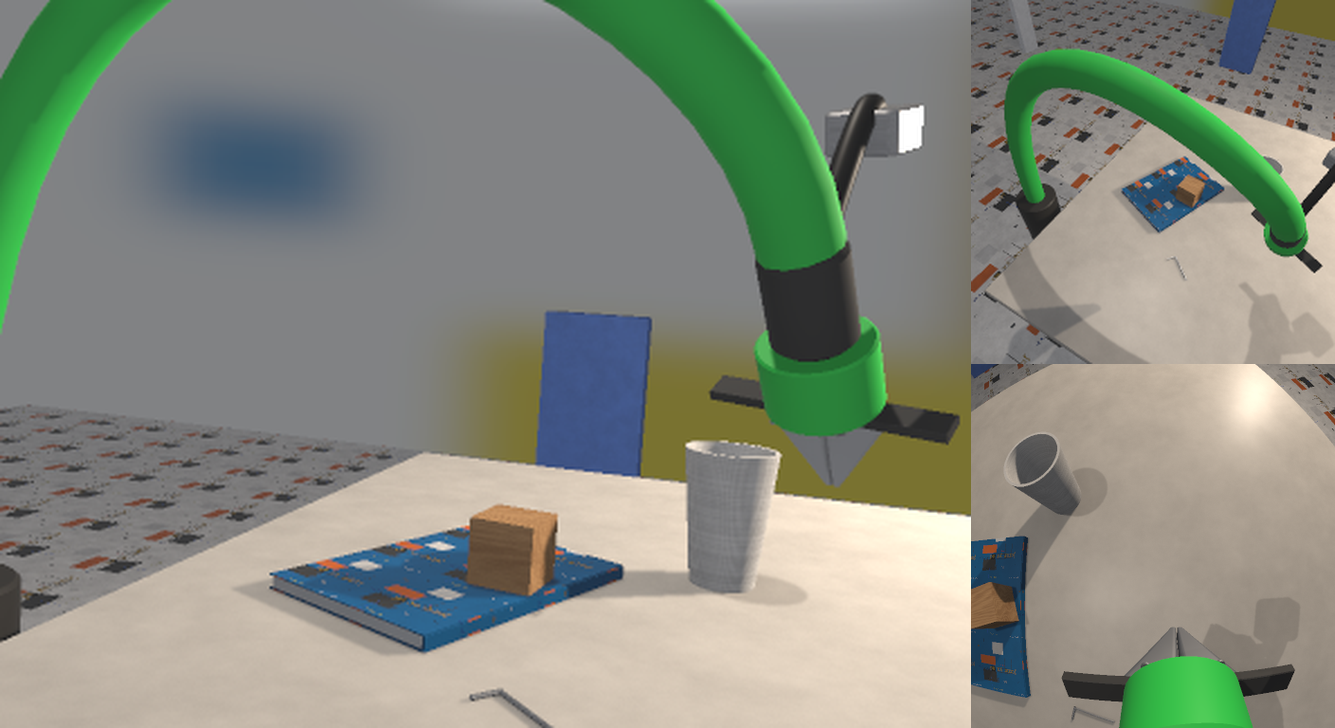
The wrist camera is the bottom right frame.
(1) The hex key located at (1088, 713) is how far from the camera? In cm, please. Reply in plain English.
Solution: Approximately 25.8 centimetres.
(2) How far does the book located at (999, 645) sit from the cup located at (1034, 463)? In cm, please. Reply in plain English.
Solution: ~24.4 centimetres
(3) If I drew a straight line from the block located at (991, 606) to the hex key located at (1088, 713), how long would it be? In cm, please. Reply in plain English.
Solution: That's roughly 17.6 centimetres.
